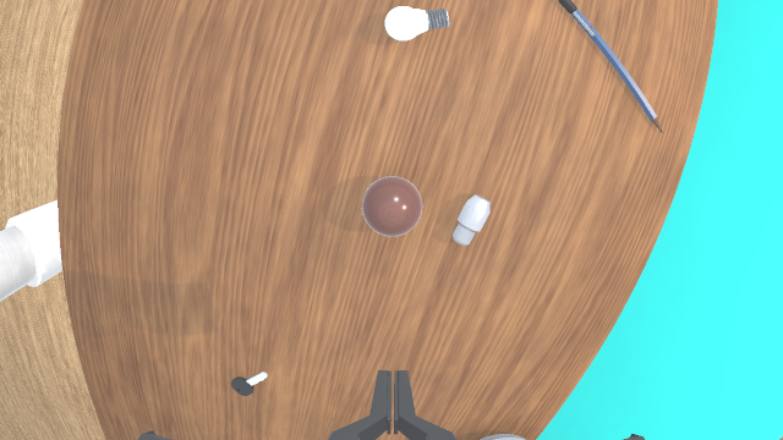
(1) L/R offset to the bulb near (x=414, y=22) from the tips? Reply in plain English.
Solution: 0.013 m right, roughly.
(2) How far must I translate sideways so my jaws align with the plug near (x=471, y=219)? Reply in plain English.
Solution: It's 0.053 m right.
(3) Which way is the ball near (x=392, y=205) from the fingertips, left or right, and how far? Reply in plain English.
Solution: Roughly 0.001 m left.
